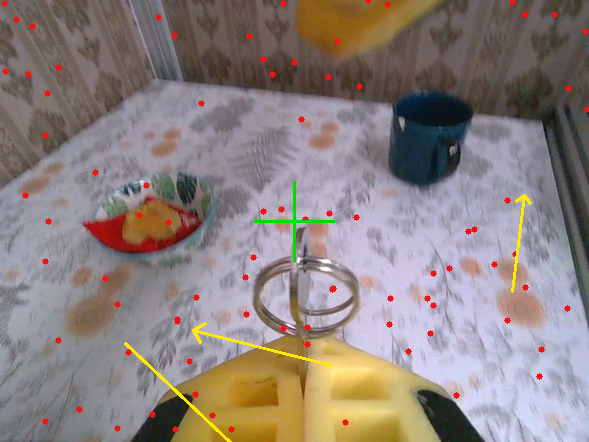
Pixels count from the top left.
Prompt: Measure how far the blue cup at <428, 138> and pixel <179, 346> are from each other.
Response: Approx. 0.326 m.

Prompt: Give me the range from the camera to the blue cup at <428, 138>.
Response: Approx. 0.389 m.

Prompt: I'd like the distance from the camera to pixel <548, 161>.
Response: Approx. 0.465 m.

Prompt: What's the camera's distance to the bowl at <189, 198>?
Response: Approx. 0.406 m.

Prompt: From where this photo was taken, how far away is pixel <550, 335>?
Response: Approx. 0.300 m.

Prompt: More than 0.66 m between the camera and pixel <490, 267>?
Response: No.

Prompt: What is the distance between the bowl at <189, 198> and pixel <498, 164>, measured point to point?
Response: Approx. 0.395 m.

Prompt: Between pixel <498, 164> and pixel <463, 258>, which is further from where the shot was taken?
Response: Pixel <498, 164>.

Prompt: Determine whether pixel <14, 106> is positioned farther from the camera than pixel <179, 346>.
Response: Yes.

